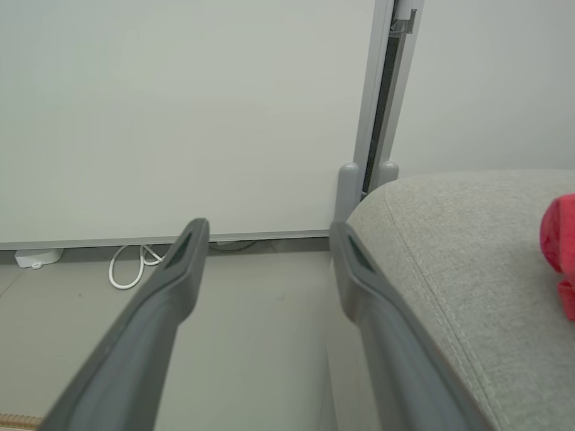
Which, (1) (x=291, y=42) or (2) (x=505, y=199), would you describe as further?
(1) (x=291, y=42)

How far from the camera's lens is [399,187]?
1.105 feet

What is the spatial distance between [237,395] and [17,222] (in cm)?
57.4

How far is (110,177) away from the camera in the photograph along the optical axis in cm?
57.2

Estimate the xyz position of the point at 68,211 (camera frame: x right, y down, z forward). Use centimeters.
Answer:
(-45.2, -0.8, 60.2)

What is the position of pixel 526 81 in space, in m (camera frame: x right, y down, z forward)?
(0.429, -0.240, 0.551)

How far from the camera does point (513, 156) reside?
25.05 inches

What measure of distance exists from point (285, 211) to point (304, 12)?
1.179 feet

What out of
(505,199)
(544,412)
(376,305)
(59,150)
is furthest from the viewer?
(59,150)

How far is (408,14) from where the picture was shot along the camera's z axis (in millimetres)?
478

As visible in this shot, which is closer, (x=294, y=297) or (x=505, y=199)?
(x=505, y=199)

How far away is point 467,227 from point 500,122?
1.549 feet

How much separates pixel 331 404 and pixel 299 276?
272mm

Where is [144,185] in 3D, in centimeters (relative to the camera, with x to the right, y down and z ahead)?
(-28.2, -5.9, 58.8)

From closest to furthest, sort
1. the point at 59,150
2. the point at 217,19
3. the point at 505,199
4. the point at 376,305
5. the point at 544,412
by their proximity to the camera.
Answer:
the point at 376,305
the point at 544,412
the point at 505,199
the point at 217,19
the point at 59,150

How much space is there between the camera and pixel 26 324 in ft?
1.82

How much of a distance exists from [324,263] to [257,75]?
42.8 cm

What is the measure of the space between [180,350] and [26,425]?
0.26 meters

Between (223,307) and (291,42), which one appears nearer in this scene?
(291,42)

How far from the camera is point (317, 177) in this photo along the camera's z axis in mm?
620

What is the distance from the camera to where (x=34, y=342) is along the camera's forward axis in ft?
1.72

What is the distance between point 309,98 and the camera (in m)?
0.53

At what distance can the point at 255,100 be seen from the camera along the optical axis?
20.62 inches
